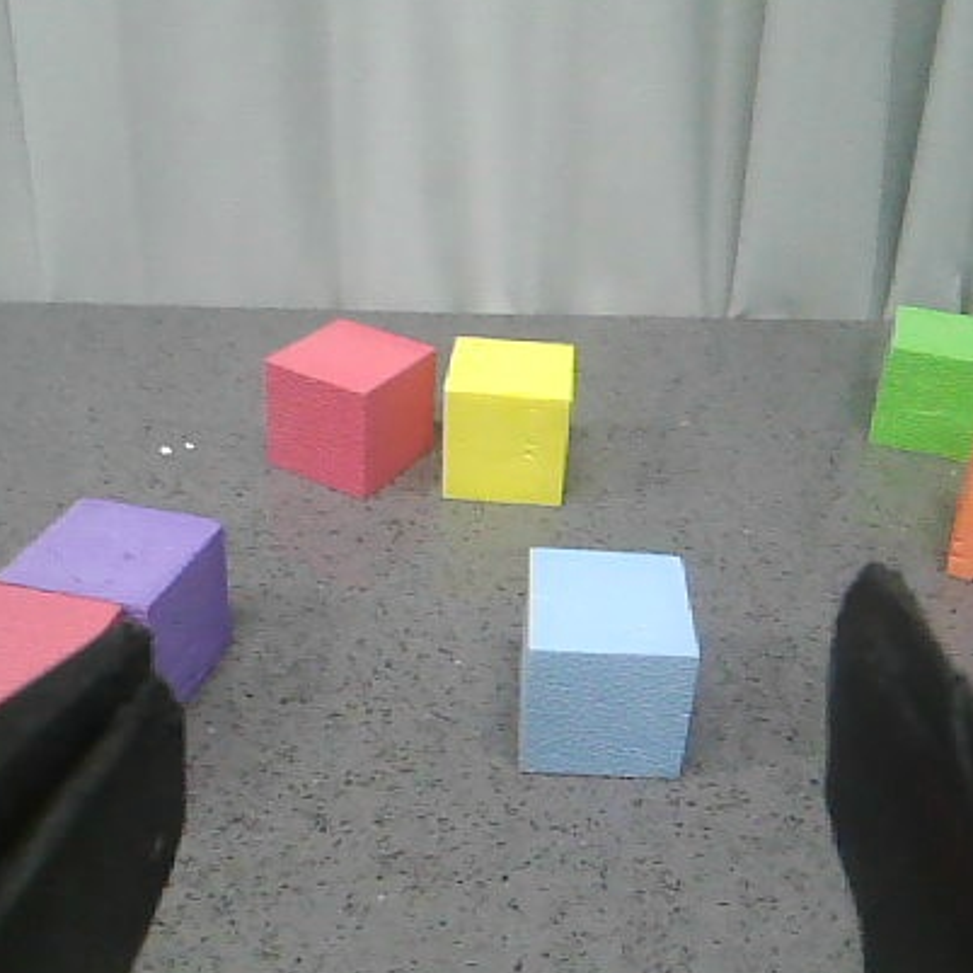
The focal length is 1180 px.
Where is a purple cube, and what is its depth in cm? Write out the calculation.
Location: (156, 562)
Opposite edges: (59, 518), (230, 632)
Apparent size = sqrt((230 - 59)^2 + (632 - 518)^2) = 206 px
Physical size ≈ 7.8 cm
Depth = focal length * physical size / apparent size = 1180 * 7.8 / 206 = 44.7 cm
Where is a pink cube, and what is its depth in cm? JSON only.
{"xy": [349, 388], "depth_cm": 55.5}
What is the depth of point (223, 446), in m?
0.616
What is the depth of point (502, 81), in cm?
70.8
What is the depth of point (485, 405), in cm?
55.8
